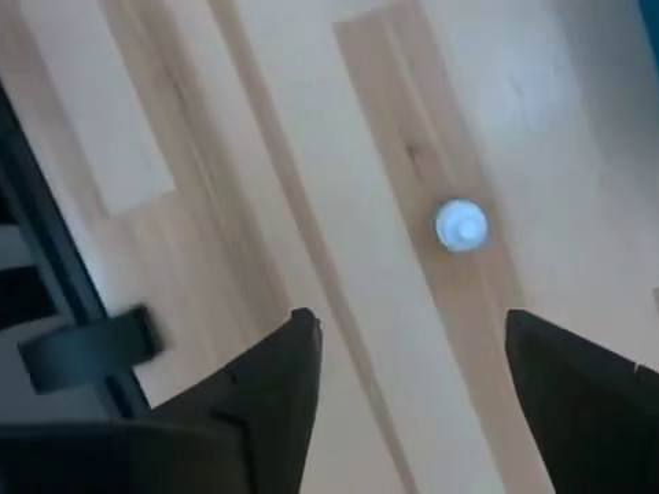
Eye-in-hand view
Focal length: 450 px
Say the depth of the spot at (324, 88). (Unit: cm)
Somewhere near 19.0 cm.
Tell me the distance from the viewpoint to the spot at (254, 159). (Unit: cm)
Approximately 19.8 cm.
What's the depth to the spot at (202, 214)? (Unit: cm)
Somewhere near 20.4 cm.
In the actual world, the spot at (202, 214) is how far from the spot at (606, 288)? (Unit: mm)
Around 181 mm.
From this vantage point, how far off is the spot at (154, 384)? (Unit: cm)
I'd say 21.8 cm.
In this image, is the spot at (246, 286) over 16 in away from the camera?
No
